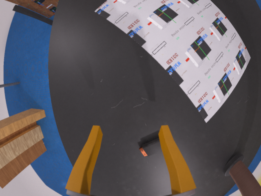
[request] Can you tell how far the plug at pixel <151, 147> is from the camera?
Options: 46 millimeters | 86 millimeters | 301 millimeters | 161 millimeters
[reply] 161 millimeters
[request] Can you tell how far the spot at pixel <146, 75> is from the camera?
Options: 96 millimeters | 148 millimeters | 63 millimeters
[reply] 148 millimeters
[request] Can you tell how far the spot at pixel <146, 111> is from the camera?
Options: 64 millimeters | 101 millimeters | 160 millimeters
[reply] 160 millimeters
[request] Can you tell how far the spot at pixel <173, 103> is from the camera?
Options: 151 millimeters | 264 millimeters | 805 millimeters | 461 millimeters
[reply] 151 millimeters
